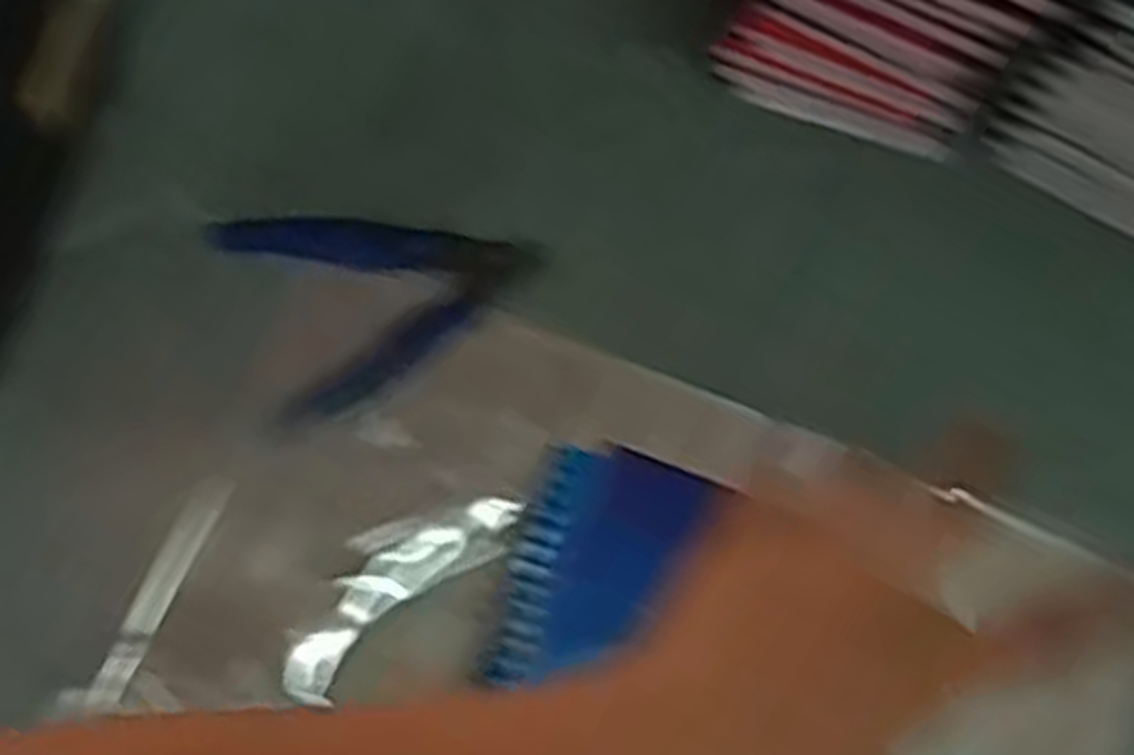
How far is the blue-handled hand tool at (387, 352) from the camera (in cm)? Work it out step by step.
Edges: (213, 246), (542, 246)
True size parallel to the image plane ≈ 12.2 cm
Size in the image = 542 - 213 = 329 px
Focal length ≈ 1330 px
Distance from the camera = focal length × true size / size in the image = 1330 × 12.2 / 329 = 49.3 cm
